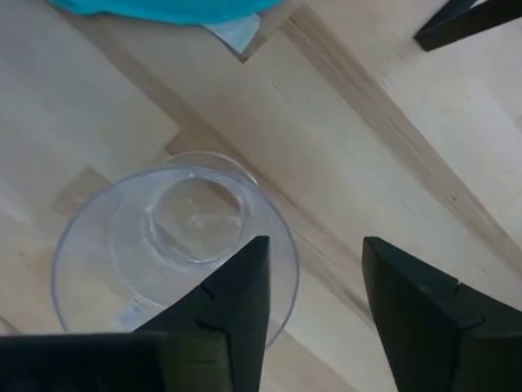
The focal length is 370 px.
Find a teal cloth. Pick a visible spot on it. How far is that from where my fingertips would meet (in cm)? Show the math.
Where the fingertips would meet: pixel (326, 251), depth ≈ 10.9 cm
Teal cloth: pixel (169, 2), depth ≈ 16.0 cm
Forward = object depth - fingertip depth = 16.0 - 10.9 = 5.1 cm
Right of the fingertips ≈ -6.3 cm
Down from the fingertips ≈ -9.9 cm
Total distance = √(forward² + right² + down²) = √(5.1² + (-6.3)² + (-9.9)²) = 12.8 cm
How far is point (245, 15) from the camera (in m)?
0.170
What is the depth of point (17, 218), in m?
0.178
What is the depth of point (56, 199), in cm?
17.9
